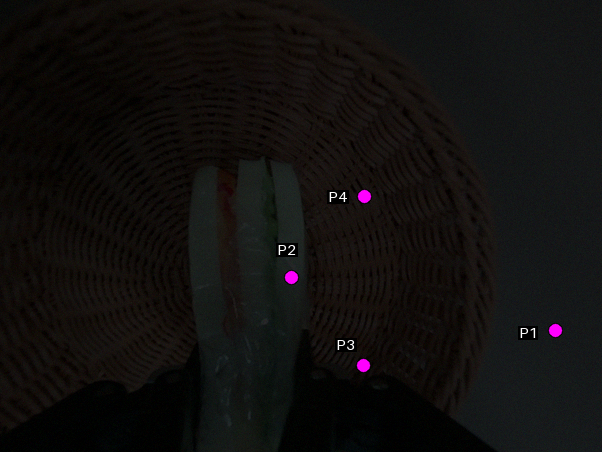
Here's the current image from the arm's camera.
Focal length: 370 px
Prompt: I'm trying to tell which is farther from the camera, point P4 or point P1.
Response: Point P1 is more distant.

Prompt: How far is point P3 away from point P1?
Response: Just about 13.9 cm.

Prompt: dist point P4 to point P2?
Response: That's roughly 7.9 cm.

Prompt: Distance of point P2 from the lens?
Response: It's roughly 15.7 cm from the lens.

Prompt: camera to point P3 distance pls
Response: Point P3 sits about 23.3 cm away.

